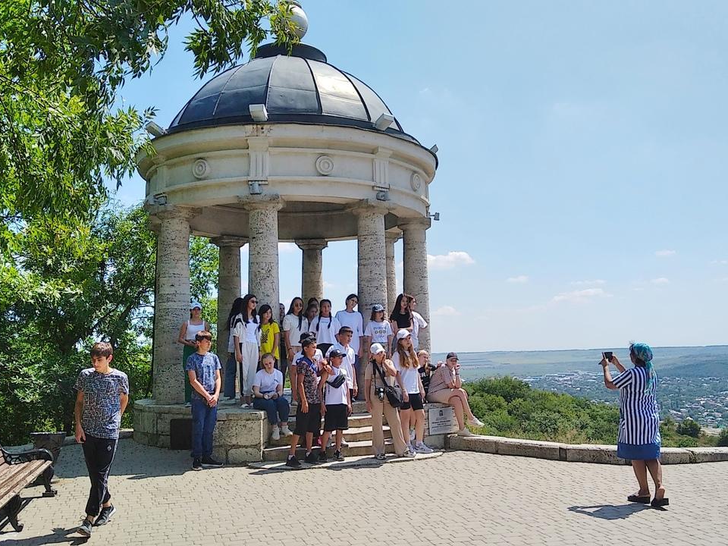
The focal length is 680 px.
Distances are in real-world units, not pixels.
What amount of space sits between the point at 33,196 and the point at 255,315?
5097mm

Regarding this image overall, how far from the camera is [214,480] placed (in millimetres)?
8819

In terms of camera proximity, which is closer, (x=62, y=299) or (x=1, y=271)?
(x=1, y=271)

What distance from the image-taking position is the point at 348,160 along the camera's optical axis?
40.9 ft

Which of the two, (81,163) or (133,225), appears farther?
(133,225)

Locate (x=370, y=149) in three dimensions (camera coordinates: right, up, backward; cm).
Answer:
(12, 228, -1261)

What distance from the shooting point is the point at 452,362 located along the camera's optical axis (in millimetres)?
11422

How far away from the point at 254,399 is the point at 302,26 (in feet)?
29.4

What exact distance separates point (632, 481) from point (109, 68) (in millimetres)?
7314

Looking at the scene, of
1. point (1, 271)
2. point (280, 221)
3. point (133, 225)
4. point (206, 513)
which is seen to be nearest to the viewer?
point (206, 513)

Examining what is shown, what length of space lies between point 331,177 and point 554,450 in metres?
5.94

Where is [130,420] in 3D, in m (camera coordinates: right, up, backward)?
(-7.59, -4.79, -22.47)

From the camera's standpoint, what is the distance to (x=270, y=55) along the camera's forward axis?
49.3ft

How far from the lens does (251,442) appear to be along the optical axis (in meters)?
9.91

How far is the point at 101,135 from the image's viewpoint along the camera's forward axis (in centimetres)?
704

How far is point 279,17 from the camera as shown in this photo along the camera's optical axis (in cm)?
742

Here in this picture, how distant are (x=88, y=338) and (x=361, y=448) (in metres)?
13.7

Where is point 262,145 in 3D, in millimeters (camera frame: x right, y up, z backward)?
(-1760, 2213, -11964)

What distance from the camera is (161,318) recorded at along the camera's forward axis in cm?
1262

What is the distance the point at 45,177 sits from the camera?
6.83 metres

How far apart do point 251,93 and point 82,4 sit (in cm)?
711

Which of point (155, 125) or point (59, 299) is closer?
point (155, 125)

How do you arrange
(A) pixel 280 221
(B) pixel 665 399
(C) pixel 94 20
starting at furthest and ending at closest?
(B) pixel 665 399
(A) pixel 280 221
(C) pixel 94 20
